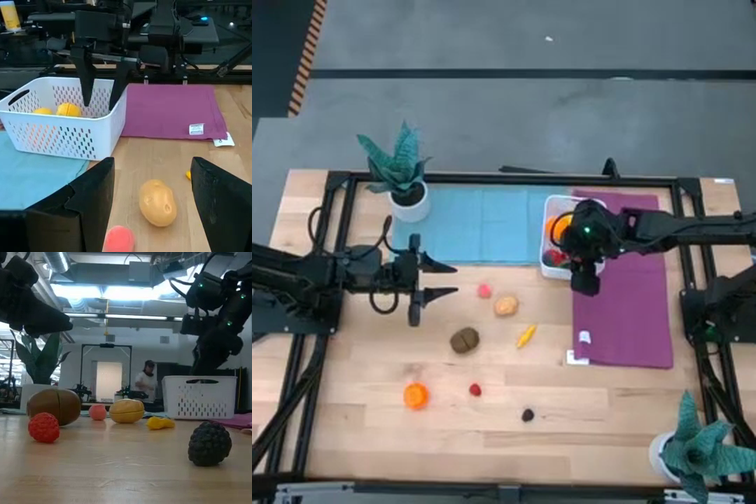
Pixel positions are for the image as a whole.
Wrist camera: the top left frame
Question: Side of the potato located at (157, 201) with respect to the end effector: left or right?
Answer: Right

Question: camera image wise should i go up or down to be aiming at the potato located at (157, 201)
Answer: Down

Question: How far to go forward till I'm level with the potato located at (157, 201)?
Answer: Around 11.6 centimetres

